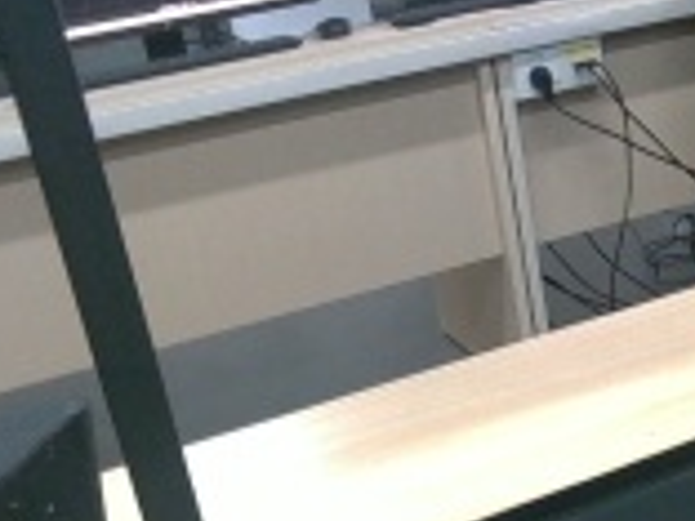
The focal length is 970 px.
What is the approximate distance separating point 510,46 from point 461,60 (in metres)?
0.083

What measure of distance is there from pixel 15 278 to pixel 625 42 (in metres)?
1.021

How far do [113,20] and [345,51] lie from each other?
0.422 metres

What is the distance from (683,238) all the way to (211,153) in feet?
3.169

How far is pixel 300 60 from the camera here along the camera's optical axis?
1562mm

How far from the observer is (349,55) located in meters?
1.547

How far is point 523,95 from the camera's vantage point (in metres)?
1.572

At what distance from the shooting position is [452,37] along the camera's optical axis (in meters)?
1.539

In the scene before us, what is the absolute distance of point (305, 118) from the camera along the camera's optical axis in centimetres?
150.9

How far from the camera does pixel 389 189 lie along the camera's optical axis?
5.163 ft

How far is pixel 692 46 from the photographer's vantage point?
1.634 m

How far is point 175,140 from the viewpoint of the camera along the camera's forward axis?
57.88 inches

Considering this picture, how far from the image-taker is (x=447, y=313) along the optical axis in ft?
6.516

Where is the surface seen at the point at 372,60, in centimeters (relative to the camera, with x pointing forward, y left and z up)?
(148.6, -4.3, 29.6)

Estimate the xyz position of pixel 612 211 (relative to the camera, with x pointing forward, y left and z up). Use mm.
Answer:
(1708, -478, 89)

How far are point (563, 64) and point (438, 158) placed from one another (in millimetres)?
253

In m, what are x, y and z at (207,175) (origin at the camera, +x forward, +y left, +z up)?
(1.497, 0.200, 0.122)
